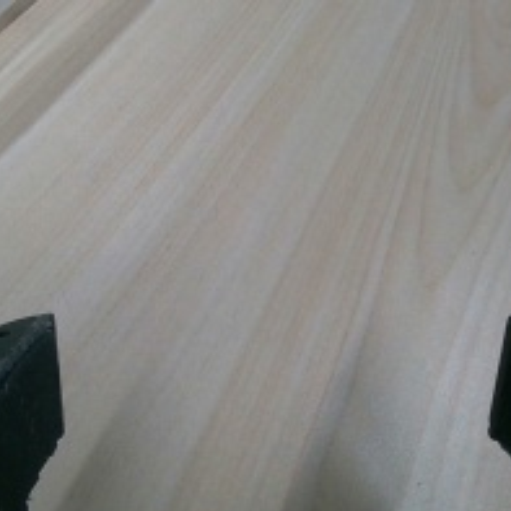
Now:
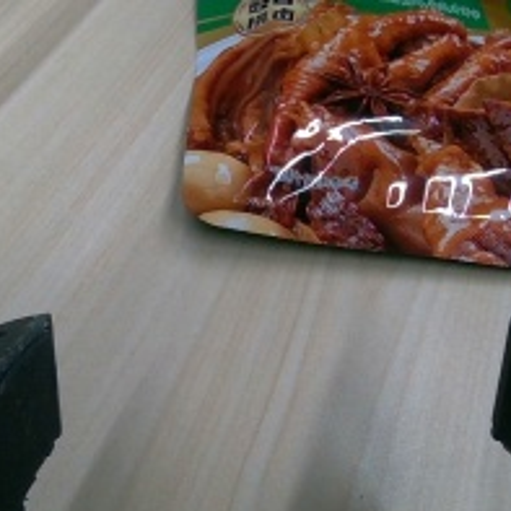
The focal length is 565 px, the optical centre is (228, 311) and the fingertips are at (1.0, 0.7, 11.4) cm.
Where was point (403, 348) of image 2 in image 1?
[460, 342]
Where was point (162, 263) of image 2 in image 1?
[226, 248]
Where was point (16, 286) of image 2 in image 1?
[83, 262]
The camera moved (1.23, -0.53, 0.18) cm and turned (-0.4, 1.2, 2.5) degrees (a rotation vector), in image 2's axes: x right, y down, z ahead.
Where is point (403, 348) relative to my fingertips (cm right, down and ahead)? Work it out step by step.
Match in image 1: (460, 342)
Lens distortion: small
Corrected for the turn = (460, 342) rotated by (0.4, -1.2, -2.5) degrees = (447, 328)
Shift in x = 447 - 403 = 44 px
Pixels from centre = 447 - 228 = 219 px
Depth = (focal length * move right - pixels from centre * move ahead) / shift = (565 * 1.23 - 219 * 0.18) / 44 = (694.95 - 39.42) / 44 = 655.53 / 44 = 14.9 cm
Right of the camera = (x - centre x) * depth / focal length = (403 - 228) * 14.9 / 565 = 4.6 cm
Down from the camera = (y - centre y) * depth / focal length = (348 - 311) * 14.9 / 565 = 1.0 cm
Offset = (right, down, depth) - fingertips = (4.6, 1.0, 14.9) - (1.0, 0.7, 11.4) = (3.6, 0.3, 3.5) cm
Between the fingers? no
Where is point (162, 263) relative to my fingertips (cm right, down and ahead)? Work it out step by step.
Match in image 1: (226, 248)
Lens distortion: small
Corrected for the turn = (226, 248) rotated by (0.4, -1.2, -2.5) degrees = (211, 244)
Shift in x = 211 - 162 = 49 px
Pixels from centre = 211 - 228 = -17 px
Depth = (focal length * move right - pixels from centre * move ahead) / shift = (565 * 1.23 - (-17) * 0.18) / 49 = (694.95 - (-3.06)) / 49 = 698.01 / 49 = 14.2 cm
Right of the camera = (x - centre x) * depth / focal length = (162 - 228) * 14.2 / 565 = -1.7 cm
Down from the camera = (y - centre y) * depth / focal length = (263 - 311) * 14.2 / 565 = -1.2 cm
Offset = (right, down, depth) - fingertips = (-1.7, -1.2, 14.2) - (1.0, 0.7, 11.4) = (-2.7, -1.9, 2.8) cm
Between the fingers? no
